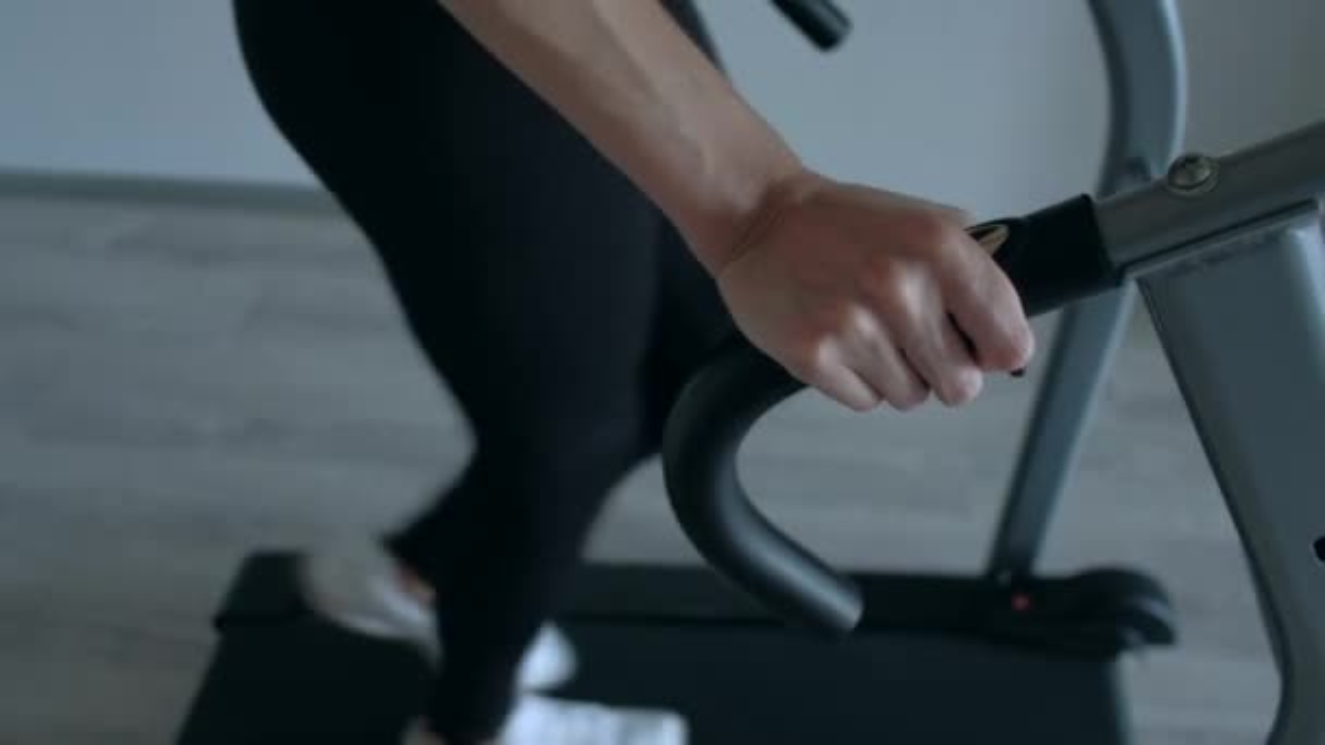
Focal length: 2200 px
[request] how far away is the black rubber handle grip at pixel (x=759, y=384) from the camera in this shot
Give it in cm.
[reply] 92.8 cm.
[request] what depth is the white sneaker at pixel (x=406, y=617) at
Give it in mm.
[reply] 1639 mm.
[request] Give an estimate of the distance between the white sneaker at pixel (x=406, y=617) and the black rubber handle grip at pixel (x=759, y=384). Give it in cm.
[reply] 76.8 cm.
